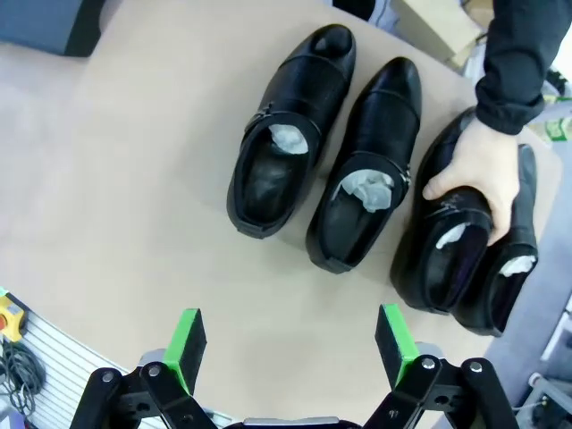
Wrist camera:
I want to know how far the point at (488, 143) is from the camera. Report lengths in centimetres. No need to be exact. Roughly 29 centimetres from the viewpoint.
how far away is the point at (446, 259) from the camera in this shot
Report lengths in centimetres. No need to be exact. 37 centimetres from the camera.
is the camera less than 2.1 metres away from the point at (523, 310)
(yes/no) Yes
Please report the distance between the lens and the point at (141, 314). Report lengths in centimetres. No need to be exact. The camera is 41 centimetres from the point at (141, 314).
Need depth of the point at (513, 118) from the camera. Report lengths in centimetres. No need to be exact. Looks like 25 centimetres.
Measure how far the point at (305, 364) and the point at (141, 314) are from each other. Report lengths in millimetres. That's roughly 237 millimetres.
